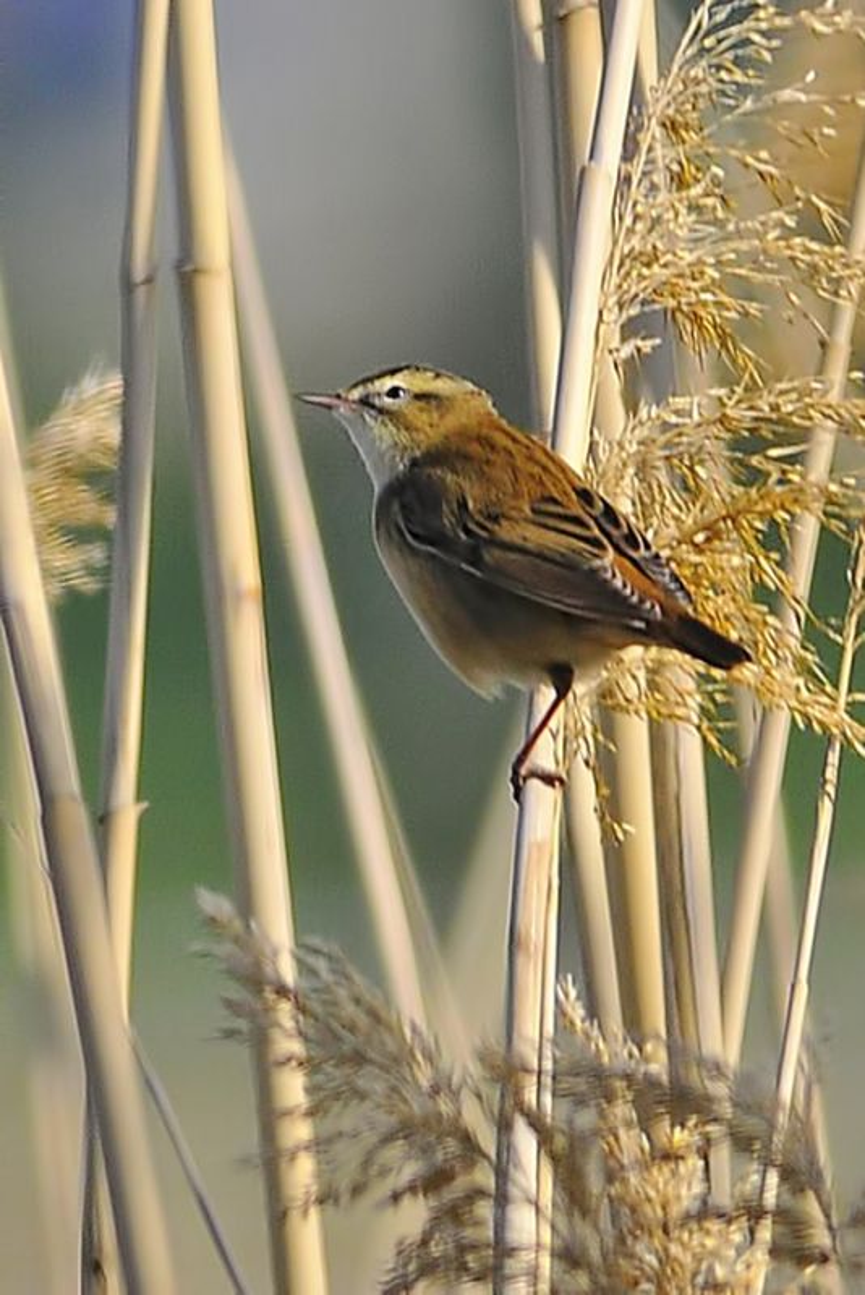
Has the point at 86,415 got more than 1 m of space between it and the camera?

nope

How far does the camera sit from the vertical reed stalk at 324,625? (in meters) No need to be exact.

approx. 0.72 m

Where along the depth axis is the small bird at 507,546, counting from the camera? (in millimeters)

approx. 680 mm

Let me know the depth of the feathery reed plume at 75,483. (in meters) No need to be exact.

approx. 0.66 m

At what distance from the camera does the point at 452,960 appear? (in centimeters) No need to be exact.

approx. 77 cm

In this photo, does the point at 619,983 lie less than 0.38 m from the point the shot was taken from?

nope

